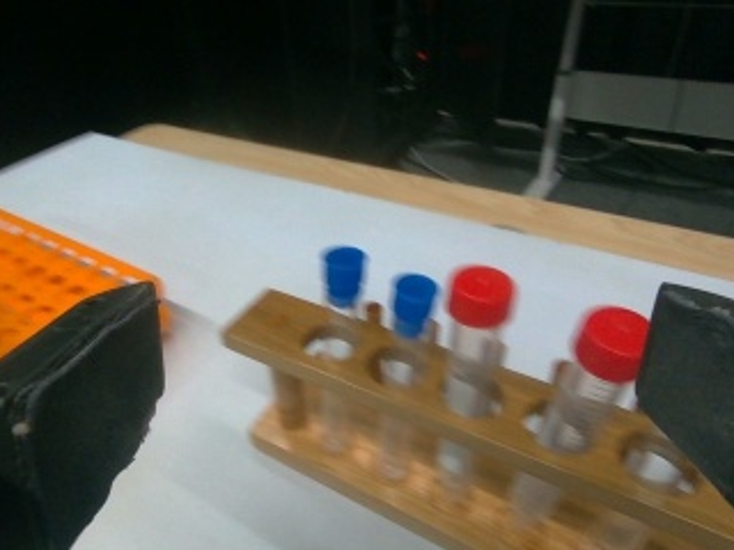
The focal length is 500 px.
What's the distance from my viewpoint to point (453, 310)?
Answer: Roughly 158 millimeters.
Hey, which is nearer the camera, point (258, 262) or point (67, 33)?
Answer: Point (258, 262) sits closer.
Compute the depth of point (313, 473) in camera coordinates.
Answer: It's about 243 millimeters away.
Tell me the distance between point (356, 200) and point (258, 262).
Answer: Roughly 124 millimeters in a straight line.
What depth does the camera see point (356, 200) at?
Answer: It's about 473 millimeters away.
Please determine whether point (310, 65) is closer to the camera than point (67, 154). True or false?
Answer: False
